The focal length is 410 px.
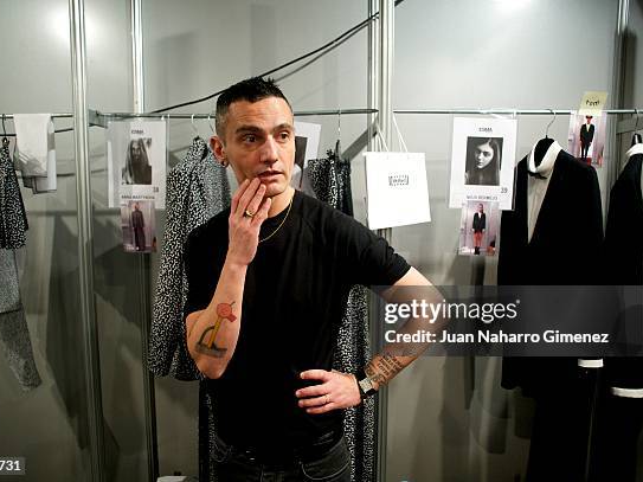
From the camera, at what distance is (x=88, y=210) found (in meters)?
1.23

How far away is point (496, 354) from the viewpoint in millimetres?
1135

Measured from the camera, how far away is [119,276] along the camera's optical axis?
1.52 meters

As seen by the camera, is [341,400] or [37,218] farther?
[37,218]

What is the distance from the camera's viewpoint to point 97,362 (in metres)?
1.24

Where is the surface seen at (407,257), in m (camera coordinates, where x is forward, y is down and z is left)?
(1.53, 0.06, -0.32)

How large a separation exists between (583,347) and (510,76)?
942 mm

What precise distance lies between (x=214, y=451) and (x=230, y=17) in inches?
53.7

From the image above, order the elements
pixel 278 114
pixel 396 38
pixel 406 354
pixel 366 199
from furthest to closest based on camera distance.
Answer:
pixel 396 38 > pixel 366 199 > pixel 406 354 > pixel 278 114

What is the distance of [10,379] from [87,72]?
1.14 m

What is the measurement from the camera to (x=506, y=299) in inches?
50.5

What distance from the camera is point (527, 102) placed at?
1494mm

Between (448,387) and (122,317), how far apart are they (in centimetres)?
127

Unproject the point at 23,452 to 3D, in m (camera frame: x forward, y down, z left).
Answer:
(1.48, 0.79, 1.12)

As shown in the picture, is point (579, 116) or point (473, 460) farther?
point (473, 460)

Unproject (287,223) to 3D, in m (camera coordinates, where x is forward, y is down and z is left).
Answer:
(0.82, -0.04, 0.07)

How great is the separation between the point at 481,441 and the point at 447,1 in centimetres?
162

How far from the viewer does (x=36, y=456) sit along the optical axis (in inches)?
59.0

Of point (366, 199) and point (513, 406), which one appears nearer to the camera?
point (366, 199)

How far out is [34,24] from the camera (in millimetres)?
1386

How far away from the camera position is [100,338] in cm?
150

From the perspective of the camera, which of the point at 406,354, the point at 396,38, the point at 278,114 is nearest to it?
the point at 278,114

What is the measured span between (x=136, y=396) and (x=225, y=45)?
135 cm
